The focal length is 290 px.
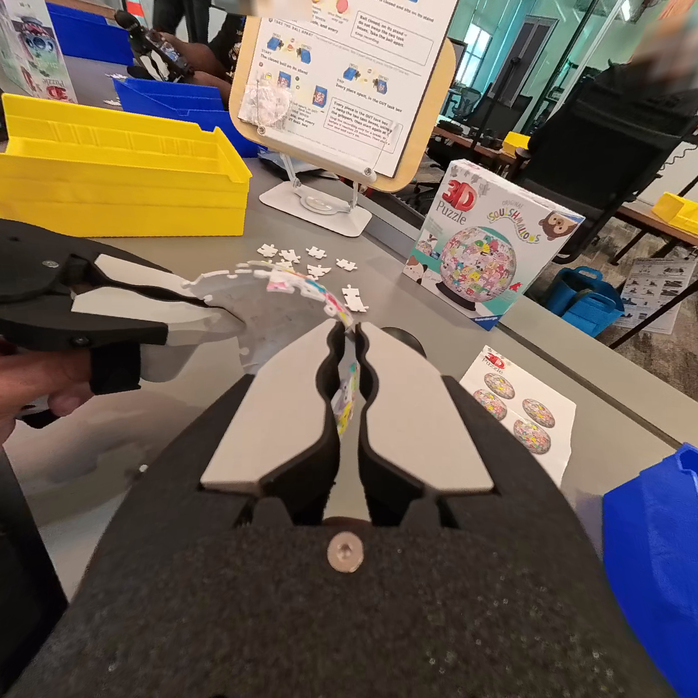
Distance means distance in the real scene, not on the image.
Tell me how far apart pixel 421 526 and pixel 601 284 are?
96.61 inches

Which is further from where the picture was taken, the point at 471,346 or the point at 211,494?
the point at 471,346

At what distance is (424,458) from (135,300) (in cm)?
17.8

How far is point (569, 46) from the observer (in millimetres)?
2689

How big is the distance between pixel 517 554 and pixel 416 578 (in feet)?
0.069

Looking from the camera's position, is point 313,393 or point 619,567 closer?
point 313,393

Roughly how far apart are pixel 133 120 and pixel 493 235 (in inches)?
23.62

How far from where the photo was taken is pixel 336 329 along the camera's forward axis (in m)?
0.117

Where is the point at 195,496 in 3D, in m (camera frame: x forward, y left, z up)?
(0.060, 0.032, -0.031)

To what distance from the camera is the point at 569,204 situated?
1484 mm

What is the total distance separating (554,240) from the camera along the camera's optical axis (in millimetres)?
387

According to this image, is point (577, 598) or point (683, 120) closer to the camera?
point (577, 598)

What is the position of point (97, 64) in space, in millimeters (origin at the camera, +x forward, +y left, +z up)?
(1037, 890, 1007)

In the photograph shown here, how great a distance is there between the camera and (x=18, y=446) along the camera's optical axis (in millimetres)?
227

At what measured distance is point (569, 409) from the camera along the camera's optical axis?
418 mm

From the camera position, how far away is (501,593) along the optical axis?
45 millimetres

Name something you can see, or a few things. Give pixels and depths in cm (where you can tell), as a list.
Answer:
- shell (272, 309): 19.0 cm
- stand (407, 339)
- leaflet (521, 411): 38.8 cm
- blue bin (657, 548): 23.9 cm

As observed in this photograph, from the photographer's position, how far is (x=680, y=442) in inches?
16.88
